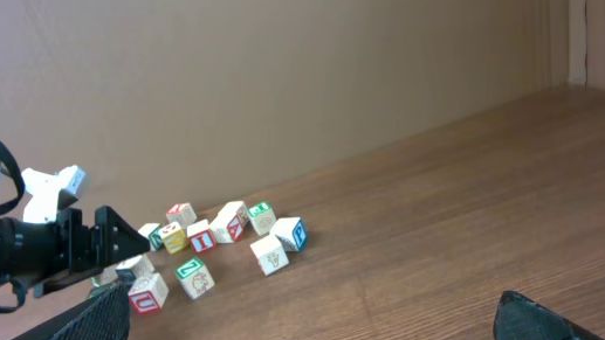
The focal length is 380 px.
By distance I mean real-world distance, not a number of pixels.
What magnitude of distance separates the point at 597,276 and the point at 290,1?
0.488m

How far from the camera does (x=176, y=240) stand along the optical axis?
0.537 m

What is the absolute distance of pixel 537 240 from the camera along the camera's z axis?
352 millimetres

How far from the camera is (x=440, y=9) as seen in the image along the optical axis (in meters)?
0.585

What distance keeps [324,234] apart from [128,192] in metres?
0.344

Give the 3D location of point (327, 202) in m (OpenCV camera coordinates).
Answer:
(0.035, 0.046, 0.538)

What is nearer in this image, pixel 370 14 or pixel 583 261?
pixel 583 261

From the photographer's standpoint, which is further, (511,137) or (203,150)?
(203,150)

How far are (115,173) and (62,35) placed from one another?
209 mm

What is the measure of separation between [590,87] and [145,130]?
0.723m

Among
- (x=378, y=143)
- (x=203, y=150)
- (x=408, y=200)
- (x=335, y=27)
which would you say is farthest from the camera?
(x=378, y=143)

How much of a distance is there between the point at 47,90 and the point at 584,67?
0.850 metres

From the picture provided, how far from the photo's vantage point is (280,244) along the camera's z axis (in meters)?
0.429

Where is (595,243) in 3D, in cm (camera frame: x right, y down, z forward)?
(26.1, 6.6, 32.8)

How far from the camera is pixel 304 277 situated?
41.0 centimetres

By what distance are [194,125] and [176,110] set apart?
1.39 inches

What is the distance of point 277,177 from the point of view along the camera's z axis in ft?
2.118

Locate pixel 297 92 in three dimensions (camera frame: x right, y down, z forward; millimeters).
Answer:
(-7, -122, 600)

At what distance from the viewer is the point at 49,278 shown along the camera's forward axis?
0.386 meters

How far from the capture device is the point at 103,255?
410mm

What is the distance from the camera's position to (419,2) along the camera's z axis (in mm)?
577

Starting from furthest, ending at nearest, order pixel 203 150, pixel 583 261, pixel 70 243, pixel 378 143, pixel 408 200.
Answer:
pixel 378 143
pixel 203 150
pixel 408 200
pixel 70 243
pixel 583 261
